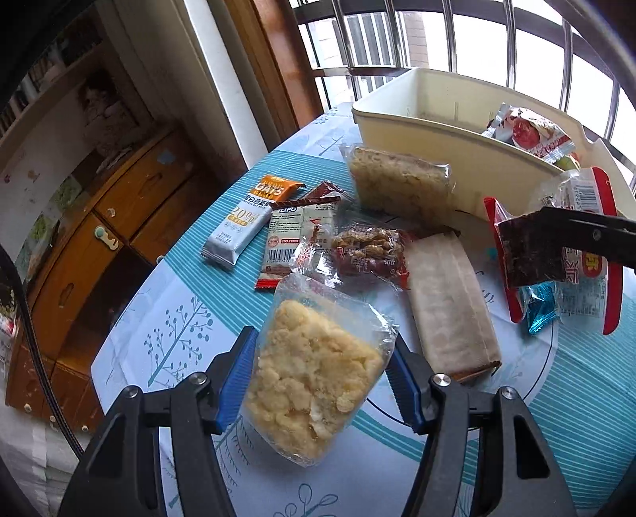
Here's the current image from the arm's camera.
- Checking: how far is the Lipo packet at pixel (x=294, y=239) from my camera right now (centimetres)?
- 21.1 cm, roughly.
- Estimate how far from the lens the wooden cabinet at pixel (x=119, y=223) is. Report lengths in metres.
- Depth: 0.512 m.
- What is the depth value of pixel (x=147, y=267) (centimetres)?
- About 64.4 cm from the camera.
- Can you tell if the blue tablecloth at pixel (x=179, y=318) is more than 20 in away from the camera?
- No
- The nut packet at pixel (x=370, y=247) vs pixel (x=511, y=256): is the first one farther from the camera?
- Yes
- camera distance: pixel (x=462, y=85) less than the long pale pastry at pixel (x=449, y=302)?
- No
